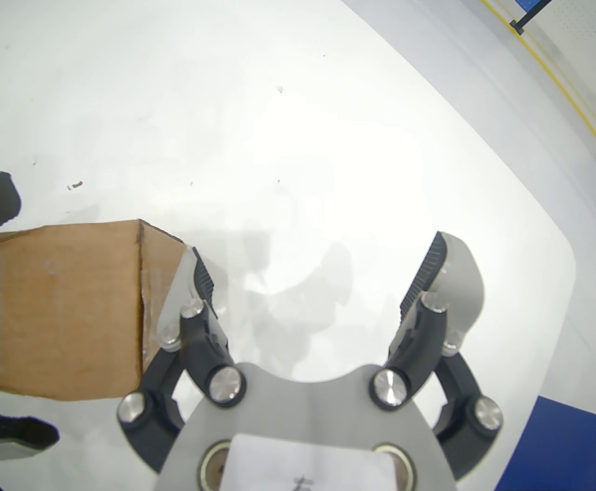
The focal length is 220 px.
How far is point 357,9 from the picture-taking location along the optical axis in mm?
1280

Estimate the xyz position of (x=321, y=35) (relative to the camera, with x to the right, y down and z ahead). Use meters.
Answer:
(0.014, -0.252, 0.275)

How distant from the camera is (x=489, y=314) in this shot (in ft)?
0.852

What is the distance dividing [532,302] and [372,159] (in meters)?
0.286

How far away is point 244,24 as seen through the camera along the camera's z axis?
0.245 metres

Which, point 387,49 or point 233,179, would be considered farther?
point 387,49

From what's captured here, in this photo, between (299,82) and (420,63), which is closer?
(299,82)

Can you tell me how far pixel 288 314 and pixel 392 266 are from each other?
11.8 centimetres

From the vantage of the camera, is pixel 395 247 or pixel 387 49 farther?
pixel 387 49

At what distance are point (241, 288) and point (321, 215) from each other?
10.2 centimetres

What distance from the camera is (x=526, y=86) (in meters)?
1.632

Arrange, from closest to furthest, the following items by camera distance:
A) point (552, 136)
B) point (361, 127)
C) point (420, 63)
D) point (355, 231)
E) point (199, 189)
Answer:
point (199, 189) < point (355, 231) < point (361, 127) < point (420, 63) < point (552, 136)

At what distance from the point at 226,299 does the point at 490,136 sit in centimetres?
182.4

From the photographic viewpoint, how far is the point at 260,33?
0.818 ft

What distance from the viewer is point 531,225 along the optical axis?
314 millimetres

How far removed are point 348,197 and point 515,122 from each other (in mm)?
1995

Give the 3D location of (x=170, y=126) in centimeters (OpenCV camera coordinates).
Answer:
(-13.1, -9.9, 19.9)

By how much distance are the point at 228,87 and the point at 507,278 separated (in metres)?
0.401

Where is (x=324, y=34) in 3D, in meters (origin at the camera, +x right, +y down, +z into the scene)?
(0.018, -0.254, 0.277)

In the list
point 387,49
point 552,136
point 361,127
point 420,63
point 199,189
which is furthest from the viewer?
point 552,136

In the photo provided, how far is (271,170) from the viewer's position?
0.720ft

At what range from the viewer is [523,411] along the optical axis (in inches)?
9.68

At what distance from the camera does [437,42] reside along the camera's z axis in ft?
4.670
